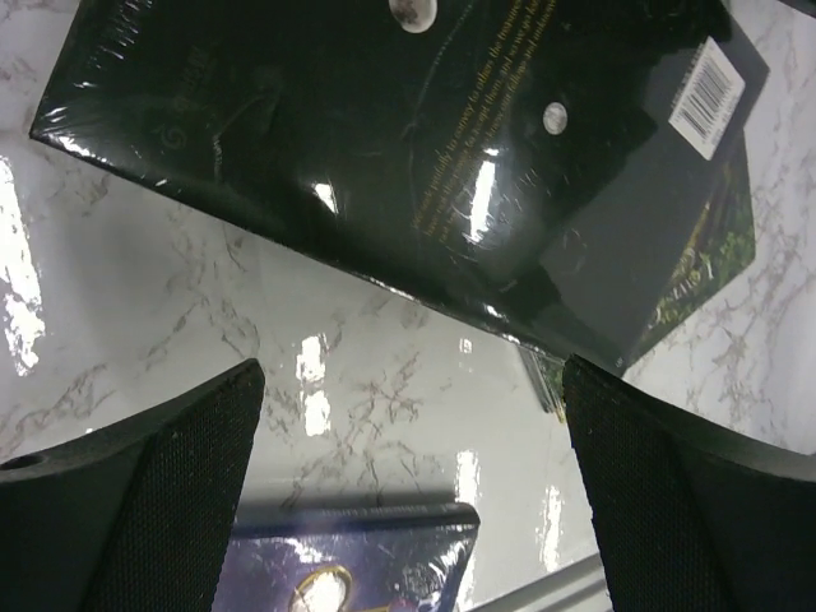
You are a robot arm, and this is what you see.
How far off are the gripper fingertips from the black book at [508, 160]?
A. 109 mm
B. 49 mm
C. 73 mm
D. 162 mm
C.
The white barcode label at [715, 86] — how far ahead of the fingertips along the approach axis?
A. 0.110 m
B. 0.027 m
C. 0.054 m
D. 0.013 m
A.
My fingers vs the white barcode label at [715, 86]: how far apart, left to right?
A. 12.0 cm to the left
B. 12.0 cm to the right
B.
